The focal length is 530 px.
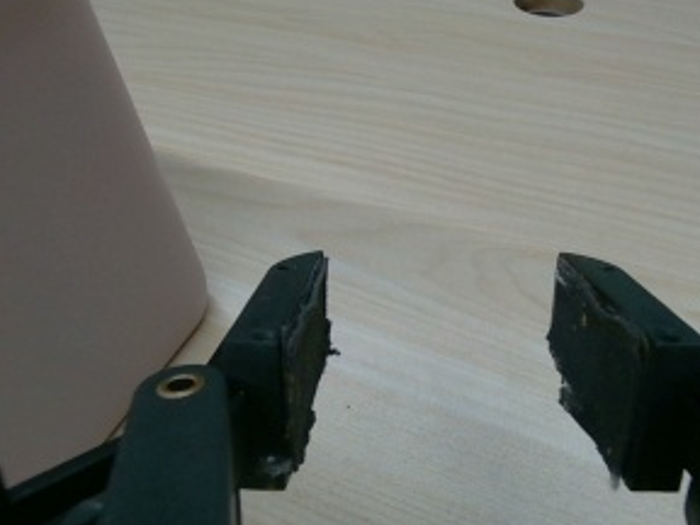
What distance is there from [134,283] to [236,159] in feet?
0.41

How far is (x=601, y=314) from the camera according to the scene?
0.08m

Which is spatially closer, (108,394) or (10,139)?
(10,139)

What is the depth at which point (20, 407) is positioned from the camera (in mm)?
137

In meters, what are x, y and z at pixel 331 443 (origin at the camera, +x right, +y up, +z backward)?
(-0.005, -0.057, -0.167)

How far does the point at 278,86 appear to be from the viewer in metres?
0.32

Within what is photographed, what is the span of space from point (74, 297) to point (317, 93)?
203 mm

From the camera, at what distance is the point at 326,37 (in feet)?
1.17

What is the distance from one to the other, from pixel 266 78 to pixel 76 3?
0.21 metres

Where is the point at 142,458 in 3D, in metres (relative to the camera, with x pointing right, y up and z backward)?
(-0.022, -0.020, -0.057)

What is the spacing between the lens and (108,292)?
0.15 m

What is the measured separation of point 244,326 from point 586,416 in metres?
0.06

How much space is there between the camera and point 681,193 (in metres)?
0.23

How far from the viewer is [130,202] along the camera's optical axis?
0.500ft

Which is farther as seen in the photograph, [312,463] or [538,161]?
[538,161]

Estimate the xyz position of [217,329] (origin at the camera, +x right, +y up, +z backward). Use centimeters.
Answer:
(-4.9, -2.5, -20.2)

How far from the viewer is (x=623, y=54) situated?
0.31 metres

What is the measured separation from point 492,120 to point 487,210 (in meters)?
0.07

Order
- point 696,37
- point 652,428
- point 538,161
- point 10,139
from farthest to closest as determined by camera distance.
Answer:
point 696,37 > point 538,161 > point 10,139 > point 652,428

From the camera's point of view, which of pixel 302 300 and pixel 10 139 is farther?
pixel 10 139

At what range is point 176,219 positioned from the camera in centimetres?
17.4

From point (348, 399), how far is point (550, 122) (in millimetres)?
185

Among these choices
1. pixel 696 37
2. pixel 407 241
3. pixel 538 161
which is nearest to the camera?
pixel 407 241
